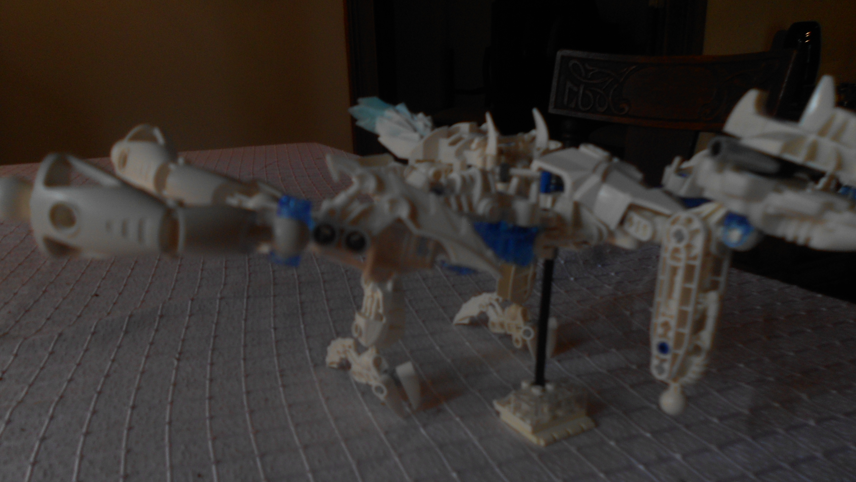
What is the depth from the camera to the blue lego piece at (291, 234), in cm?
30.5
